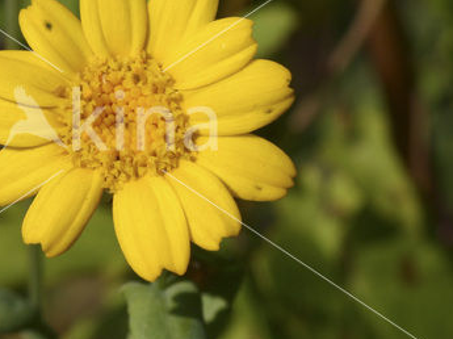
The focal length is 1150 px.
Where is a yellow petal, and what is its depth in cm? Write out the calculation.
Location: (243, 99)
Opposite edges: (189, 114), (289, 83)
Span in pixels = √((289 − 189)² + (114 − 83)²) = 105 px
True span ≈ 1.3 cm
Depth = focal length × true span ÷ span in pixels = 1150 × 1.3 ÷ 105 = 14.2 cm
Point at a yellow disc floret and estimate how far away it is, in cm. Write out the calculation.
Location: (125, 120)
Opposite edges: (93, 59), (155, 174)
Span in pixels = √((155 − 93)² + (174 − 59)²) = 131 px
True span ≈ 1.7 cm
Depth = focal length × true span ÷ span in pixels = 1150 × 1.7 ÷ 131 = 14.9 cm
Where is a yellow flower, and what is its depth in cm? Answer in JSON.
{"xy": [133, 116], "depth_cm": 15.1}
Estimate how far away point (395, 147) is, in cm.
22.3
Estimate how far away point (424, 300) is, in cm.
20.1
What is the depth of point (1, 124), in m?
0.140
